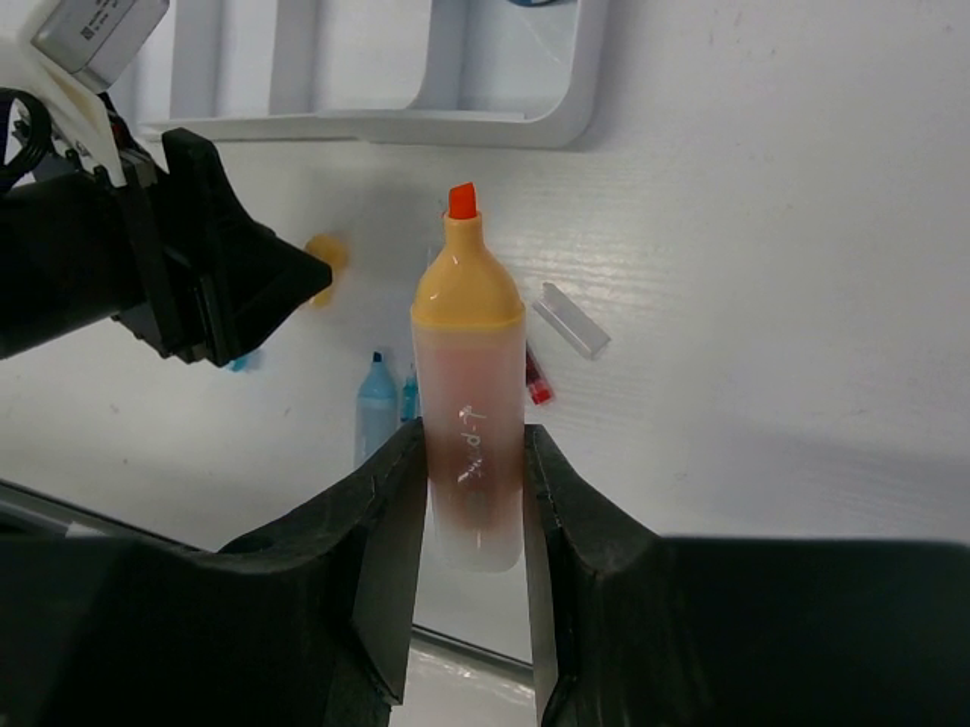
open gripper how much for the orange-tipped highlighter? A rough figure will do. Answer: Side to side, the width of the orange-tipped highlighter is about 2 cm.
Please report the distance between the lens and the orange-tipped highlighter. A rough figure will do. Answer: The distance between the lens and the orange-tipped highlighter is 12 cm.
